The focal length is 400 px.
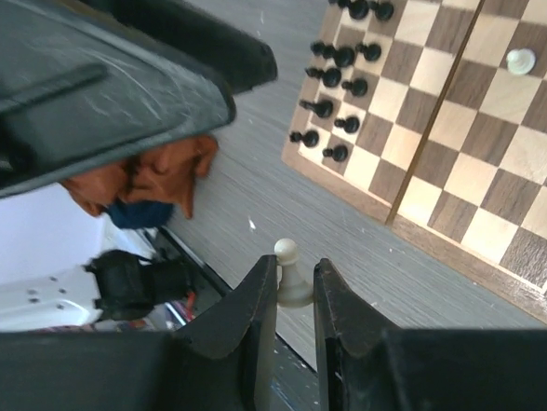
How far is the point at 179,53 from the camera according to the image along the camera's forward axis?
0.111 m

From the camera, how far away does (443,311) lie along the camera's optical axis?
0.330 m

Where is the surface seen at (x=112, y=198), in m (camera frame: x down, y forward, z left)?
(-0.009, 0.575, 0.223)

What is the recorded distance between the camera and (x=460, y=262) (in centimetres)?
29.0

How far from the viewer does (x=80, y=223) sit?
0.813m

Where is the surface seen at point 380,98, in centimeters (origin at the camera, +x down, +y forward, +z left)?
(-9.0, 33.5, -9.0)

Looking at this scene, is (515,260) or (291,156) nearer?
(515,260)

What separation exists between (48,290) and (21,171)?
403mm

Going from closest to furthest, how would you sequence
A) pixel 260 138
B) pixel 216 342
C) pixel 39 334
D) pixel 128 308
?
pixel 39 334 → pixel 216 342 → pixel 260 138 → pixel 128 308

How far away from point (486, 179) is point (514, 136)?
33 millimetres

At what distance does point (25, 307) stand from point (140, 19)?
41.1cm

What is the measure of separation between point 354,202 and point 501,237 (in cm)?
12.8

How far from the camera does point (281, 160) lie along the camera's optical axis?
0.464m

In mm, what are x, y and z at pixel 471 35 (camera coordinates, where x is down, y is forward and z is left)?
(-120, 277, -140)

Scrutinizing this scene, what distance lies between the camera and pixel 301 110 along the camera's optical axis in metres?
0.403

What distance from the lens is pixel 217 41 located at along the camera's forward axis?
146mm

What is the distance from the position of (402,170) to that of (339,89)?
99 millimetres

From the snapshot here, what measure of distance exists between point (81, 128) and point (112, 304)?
43.2cm

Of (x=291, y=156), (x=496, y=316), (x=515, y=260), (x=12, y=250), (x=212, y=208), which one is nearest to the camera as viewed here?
(x=515, y=260)

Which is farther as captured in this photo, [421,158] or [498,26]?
[421,158]

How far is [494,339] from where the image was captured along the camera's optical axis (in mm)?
32

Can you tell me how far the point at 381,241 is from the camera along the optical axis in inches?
14.62

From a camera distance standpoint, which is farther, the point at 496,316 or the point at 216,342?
the point at 496,316
